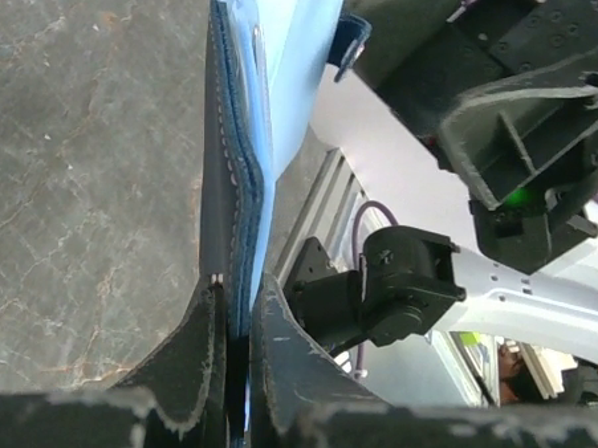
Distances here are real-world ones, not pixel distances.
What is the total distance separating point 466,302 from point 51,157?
332 millimetres

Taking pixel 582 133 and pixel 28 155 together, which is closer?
pixel 582 133

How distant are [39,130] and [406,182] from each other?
54.9cm

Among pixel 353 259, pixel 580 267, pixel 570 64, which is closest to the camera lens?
pixel 570 64

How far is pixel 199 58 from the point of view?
55.4 centimetres

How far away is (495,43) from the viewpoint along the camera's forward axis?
0.876ft

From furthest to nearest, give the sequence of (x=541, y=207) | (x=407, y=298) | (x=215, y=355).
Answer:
(x=407, y=298)
(x=541, y=207)
(x=215, y=355)

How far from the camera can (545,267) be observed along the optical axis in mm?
401

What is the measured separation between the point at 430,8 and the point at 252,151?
188mm

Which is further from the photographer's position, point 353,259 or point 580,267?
point 353,259

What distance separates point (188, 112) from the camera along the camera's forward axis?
508 millimetres

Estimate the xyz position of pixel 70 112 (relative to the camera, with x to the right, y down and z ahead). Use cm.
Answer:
(-15.8, -7.7, 38.0)

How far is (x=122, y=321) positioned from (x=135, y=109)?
175 mm

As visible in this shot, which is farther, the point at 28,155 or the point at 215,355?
the point at 28,155

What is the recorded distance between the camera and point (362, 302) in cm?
49.3

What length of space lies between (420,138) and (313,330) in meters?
0.27

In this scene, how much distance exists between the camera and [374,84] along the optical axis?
0.924 ft

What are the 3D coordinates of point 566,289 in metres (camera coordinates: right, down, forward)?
(0.222, 0.055, 0.499)

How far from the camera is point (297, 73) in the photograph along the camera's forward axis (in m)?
0.18

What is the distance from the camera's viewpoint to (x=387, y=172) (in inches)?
31.50

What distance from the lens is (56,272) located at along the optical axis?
33.0 cm

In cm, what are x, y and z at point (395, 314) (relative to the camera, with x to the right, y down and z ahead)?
(7.5, 7.2, 46.5)

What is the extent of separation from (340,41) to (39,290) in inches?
8.64
